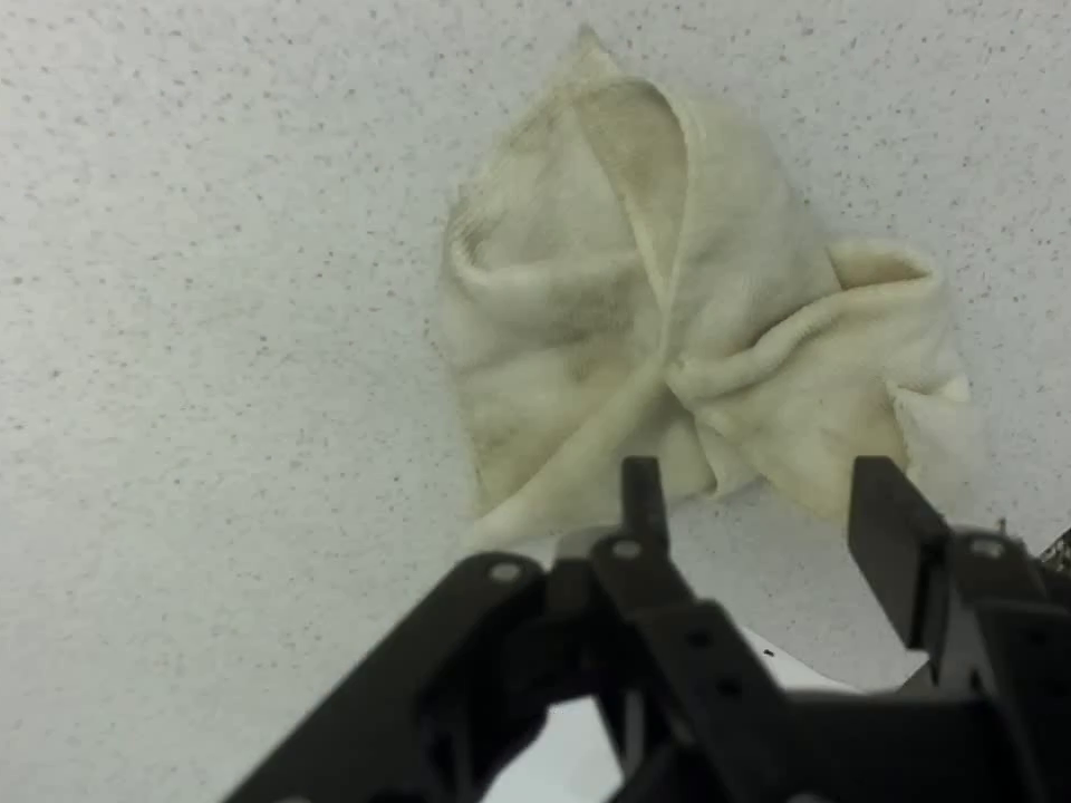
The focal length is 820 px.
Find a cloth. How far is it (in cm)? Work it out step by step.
Position in the image: (711, 325)
Opposite edges: (441, 295), (930, 262)
Size in pixels = √((930 - 441)² + (295 - 262)²) = 490 px
True size ≈ 16.7 cm
Distance from the camera = focal length × true size / size in pixels = 820 × 16.7 / 490 = 27.9 cm
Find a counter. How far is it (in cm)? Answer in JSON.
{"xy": [165, 392], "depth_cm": 29.7}
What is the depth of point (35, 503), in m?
0.314
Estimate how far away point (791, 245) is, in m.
0.258
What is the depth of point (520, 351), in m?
0.295
